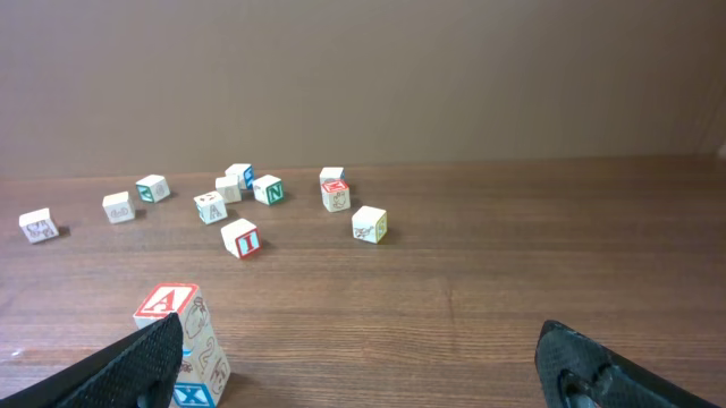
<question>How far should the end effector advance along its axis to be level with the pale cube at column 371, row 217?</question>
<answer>30.5 centimetres</answer>
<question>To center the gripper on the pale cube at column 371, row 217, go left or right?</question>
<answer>Right</answer>
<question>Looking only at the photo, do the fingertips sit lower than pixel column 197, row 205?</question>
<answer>Yes</answer>
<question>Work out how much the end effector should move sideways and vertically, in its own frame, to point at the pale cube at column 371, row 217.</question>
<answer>Right 1.2 centimetres, down 11.8 centimetres</answer>
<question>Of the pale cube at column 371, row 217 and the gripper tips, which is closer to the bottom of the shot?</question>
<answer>The gripper tips</answer>
